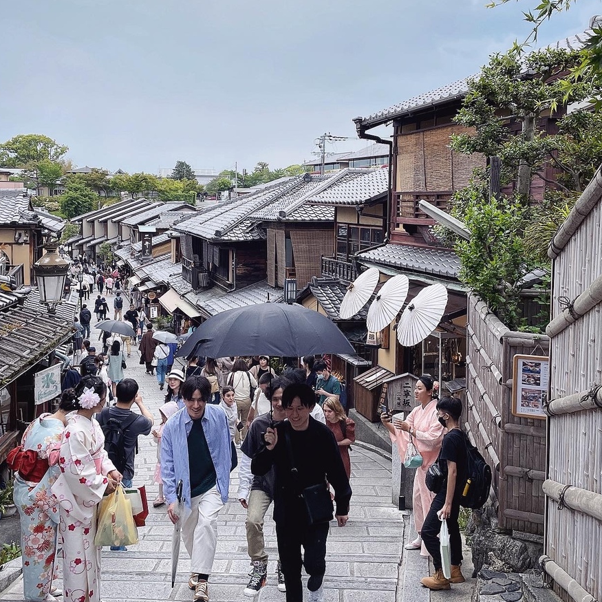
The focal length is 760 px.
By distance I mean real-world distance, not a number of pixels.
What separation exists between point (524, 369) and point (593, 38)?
2.74 meters

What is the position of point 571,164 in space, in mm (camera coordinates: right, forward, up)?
(3961, 11169, 1994)

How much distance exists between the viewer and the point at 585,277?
4521 millimetres

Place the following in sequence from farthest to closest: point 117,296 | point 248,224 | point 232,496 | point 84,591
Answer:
point 117,296 → point 248,224 → point 232,496 → point 84,591

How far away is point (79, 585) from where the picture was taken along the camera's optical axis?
615 centimetres

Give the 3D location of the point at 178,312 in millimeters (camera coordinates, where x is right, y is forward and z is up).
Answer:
(-5965, 36916, -538)

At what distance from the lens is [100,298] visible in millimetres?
44727

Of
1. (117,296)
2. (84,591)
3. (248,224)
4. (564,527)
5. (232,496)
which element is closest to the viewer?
(564,527)

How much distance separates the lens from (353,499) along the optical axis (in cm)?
1068

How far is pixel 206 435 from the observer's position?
6668 millimetres

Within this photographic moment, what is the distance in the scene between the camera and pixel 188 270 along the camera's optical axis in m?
38.6

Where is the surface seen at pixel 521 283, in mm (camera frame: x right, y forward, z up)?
(2474, 8538, 193)

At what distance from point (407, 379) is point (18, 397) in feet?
25.2

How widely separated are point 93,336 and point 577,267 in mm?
38697

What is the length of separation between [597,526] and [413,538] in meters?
4.46

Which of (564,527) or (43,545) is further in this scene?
(43,545)

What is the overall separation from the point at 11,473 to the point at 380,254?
1007 centimetres

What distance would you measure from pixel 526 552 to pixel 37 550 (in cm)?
426

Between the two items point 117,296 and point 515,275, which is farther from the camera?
point 117,296

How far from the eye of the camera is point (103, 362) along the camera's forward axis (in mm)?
24020

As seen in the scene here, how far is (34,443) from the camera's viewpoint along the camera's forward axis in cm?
659

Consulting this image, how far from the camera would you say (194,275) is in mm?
36614

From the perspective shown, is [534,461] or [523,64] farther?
[523,64]
